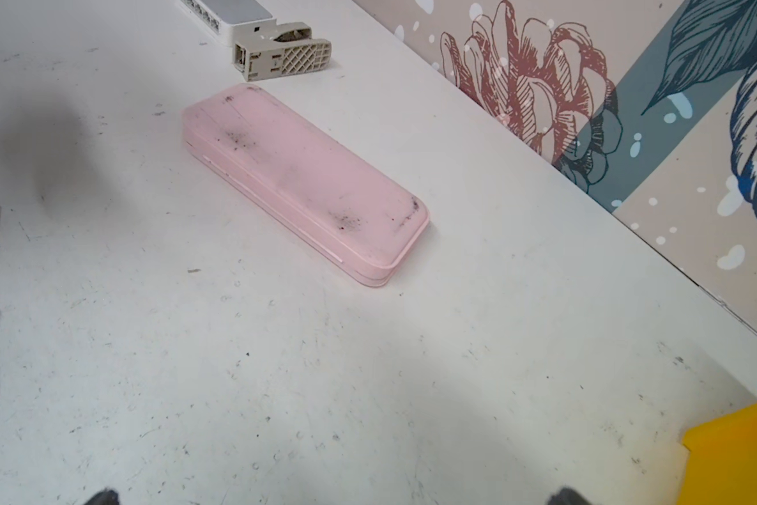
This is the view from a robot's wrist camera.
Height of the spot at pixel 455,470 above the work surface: 0.0 cm
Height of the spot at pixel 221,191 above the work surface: 0.0 cm
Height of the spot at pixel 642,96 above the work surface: 8.9 cm
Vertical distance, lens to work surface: 24.8 cm
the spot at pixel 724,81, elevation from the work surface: 13.4 cm
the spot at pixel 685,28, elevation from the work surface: 15.2 cm
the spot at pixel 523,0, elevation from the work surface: 9.9 cm
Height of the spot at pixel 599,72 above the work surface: 8.5 cm
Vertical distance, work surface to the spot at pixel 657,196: 2.3 cm
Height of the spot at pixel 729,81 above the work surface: 13.6 cm
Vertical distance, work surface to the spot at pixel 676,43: 13.9 cm
